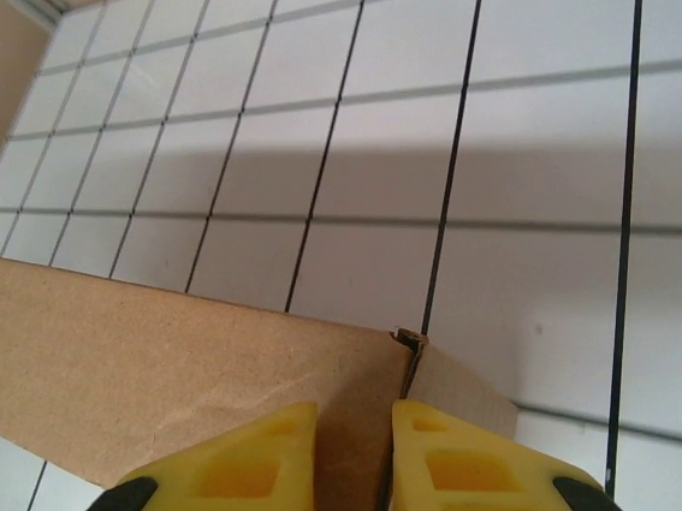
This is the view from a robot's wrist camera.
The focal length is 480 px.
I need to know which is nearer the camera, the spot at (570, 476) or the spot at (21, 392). the spot at (570, 476)
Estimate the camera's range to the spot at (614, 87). 27.6 cm
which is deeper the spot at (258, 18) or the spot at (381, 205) the spot at (258, 18)
